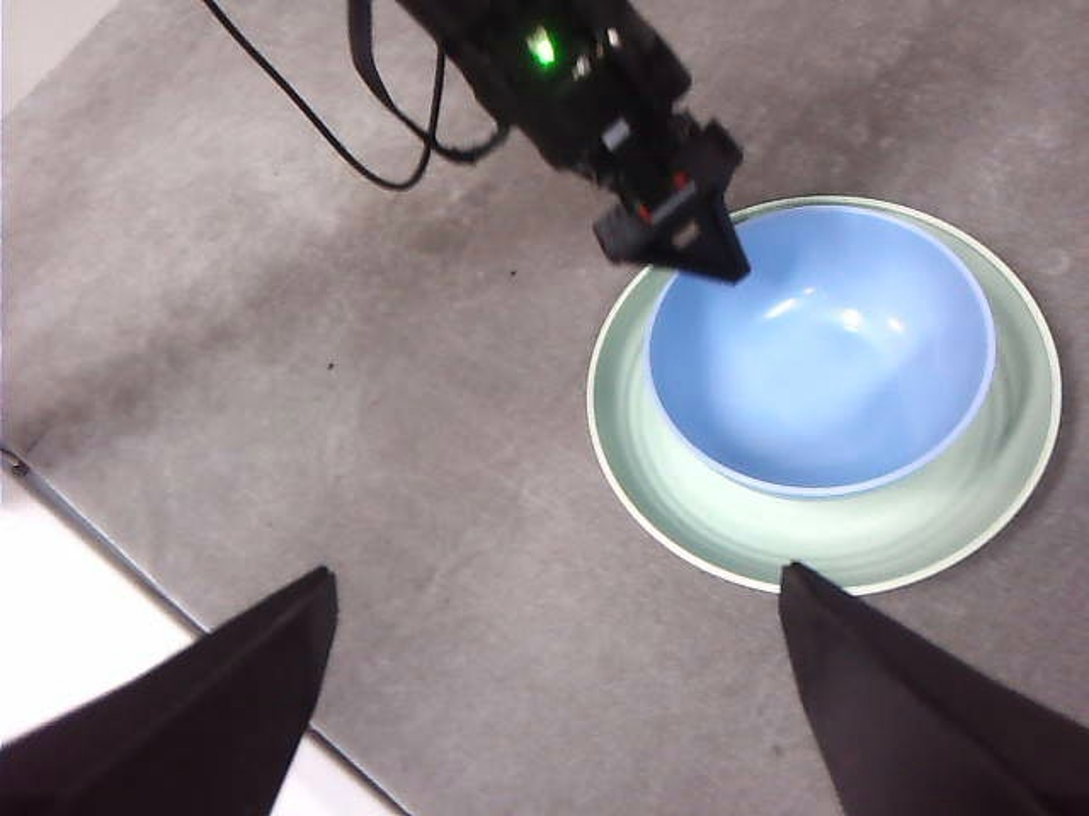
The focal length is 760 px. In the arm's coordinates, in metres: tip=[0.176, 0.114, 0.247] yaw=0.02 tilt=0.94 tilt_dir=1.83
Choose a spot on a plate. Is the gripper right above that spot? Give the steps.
Plate: pixel (851, 536)
Spot straight below the gripper: (733, 754)
Error right in the image ≈ 0.060 m
Error up in the image ≈ 0.083 m
Image right, in the arm's axes = (cos(yaw), sin(yaw)) = (cos(0.02), sin(0.02)) = (1.000, 0.020)
Image up, in the arm's axes = (-sin(yaw), cos(yaw)) = (-0.020, 1.000)
Move = error right * image right + error up * image up = 0.060 * (1.000, 0.020) + 0.083 * (-0.020, 1.000) = (0.058, 0.084) m
Target = tip + move = (0.176, 0.114) + (0.058, 0.084) = (0.234, 0.198) m
Length of the move = sqrt(0.058^2 + 0.084^2) = 0.102 m
Lined up (within 0.02 m)? 0.102 >= 0.02, so no
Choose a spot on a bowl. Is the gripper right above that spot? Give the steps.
Bowl: pixel (826, 349)
Spot straight below the gripper: (733, 754)
Error right in the image ≈ 0.066 m
Error up in the image ≈ 0.178 m
Image right, in the arm's axes = (cos(yaw), sin(yaw)) = (cos(0.02), sin(0.02)) = (1.000, 0.020)
Image up, in the arm's axes = (-sin(yaw), cos(yaw)) = (-0.020, 1.000)
Move = error right * image right + error up * image up = 0.066 * (1.000, 0.020) + 0.178 * (-0.020, 1.000) = (0.062, 0.179) m
Target = tip + move = (0.176, 0.114) + (0.062, 0.179) = (0.238, 0.293) m
Length of the move = sqrt(0.062^2 + 0.179^2) = 0.189 m
Lined up (within 0.02 m)? 0.189 >= 0.02, so no
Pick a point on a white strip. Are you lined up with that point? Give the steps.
White strip: pixel (102, 665)
Spot straight below the gripper: (733, 754)
Error right in the image ≈ -0.323 m
Error up in the image ≈ 0.050 m
Image right, in the arm's axes = (cos(yaw), sin(yaw)) = (cos(0.02), sin(0.02)) = (1.000, 0.020)
Image up, in the arm's axes = (-sin(yaw), cos(yaw)) = (-0.020, 1.000)
Move = error right * image right + error up * image up = -0.323 * (1.000, 0.020) + 0.050 * (-0.020, 1.000) = (-0.324, 0.044) m
Target = tip + move = (0.176, 0.114) + (-0.324, 0.044) = (-0.148, 0.158) m
Length of the move = sqrt((-0.324)^2 + 0.044^2) = 0.327 m
Lined up (within 0.02 m)? 0.327 >= 0.02, so no
